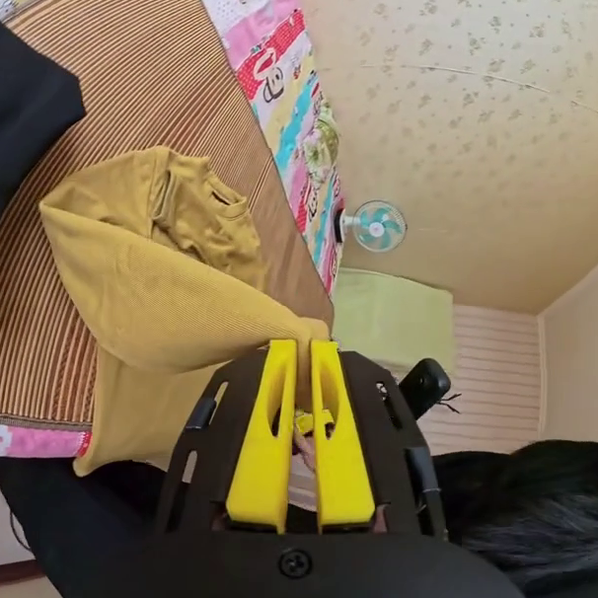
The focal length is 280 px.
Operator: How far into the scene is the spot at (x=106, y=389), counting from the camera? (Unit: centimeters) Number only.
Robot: 36.7
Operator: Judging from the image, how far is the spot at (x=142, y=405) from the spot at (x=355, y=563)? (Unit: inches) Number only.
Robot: 19.9
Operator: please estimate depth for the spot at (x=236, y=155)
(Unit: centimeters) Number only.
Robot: 72.3
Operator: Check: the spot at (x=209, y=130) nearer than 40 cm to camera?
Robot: no
